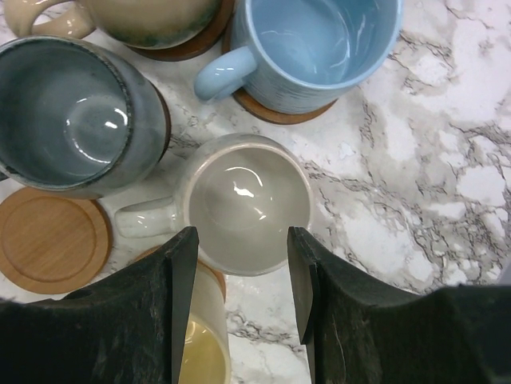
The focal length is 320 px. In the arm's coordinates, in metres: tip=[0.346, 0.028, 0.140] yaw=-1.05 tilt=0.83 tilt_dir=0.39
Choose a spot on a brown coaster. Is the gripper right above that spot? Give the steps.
Brown coaster: pixel (56, 239)
Where the gripper would land: (226, 207)
Offset right in the image ≈ -0.137 m
Offset up in the image ≈ -0.023 m
Image right, in the arm's axes = (cos(yaw), sin(yaw)) = (cos(-1.05), sin(-1.05)) = (0.498, -0.867)
Image up, in the arm's axes = (-sin(yaw), cos(yaw)) = (0.867, 0.498)
Move = offset right × image right + offset up × image up = -0.137 × (0.498, -0.867) + (-0.023) × (0.867, 0.498) = (-0.088, 0.107) m
New position = tip + move = (0.346, 0.028) + (-0.088, 0.107) = (0.258, 0.135) m
Length of the move = √((-0.088)² + 0.107²) = 0.139 m
Lined up (within 0.02 m)? 0.139 ≥ 0.02, so no
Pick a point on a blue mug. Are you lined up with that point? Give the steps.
Blue mug: pixel (300, 52)
Where the gripper would land: (226, 207)
Offset right in the image ≈ 0.061 m
Offset up in the image ≈ 0.127 m
Image right, in the arm's axes = (cos(yaw), sin(yaw)) = (cos(-1.05), sin(-1.05)) = (0.498, -0.867)
Image up, in the arm's axes = (-sin(yaw), cos(yaw)) = (0.867, 0.498)
Move = offset right × image right + offset up × image up = 0.061 × (0.498, -0.867) + 0.127 × (0.867, 0.498) = (0.140, 0.010) m
New position = tip + move = (0.346, 0.028) + (0.140, 0.010) = (0.486, 0.038) m
Length of the move = √(0.140² + 0.010²) = 0.140 m
Lined up (within 0.02 m)? 0.140 ≥ 0.02, so no
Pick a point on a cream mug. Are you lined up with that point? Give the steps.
Cream mug: pixel (146, 24)
Where the gripper would land: (226, 207)
Offset right in the image ≈ -0.049 m
Offset up in the image ≈ 0.113 m
Image right, in the arm's axes = (cos(yaw), sin(yaw)) = (cos(-1.05), sin(-1.05)) = (0.498, -0.867)
Image up, in the arm's axes = (-sin(yaw), cos(yaw)) = (0.867, 0.498)
Move = offset right × image right + offset up × image up = -0.049 × (0.498, -0.867) + 0.113 × (0.867, 0.498) = (0.074, 0.099) m
New position = tip + move = (0.346, 0.028) + (0.074, 0.099) = (0.420, 0.127) m
Length of the move = √(0.074² + 0.099²) = 0.124 m
Lined up (within 0.02 m)? 0.124 ≥ 0.02, so no
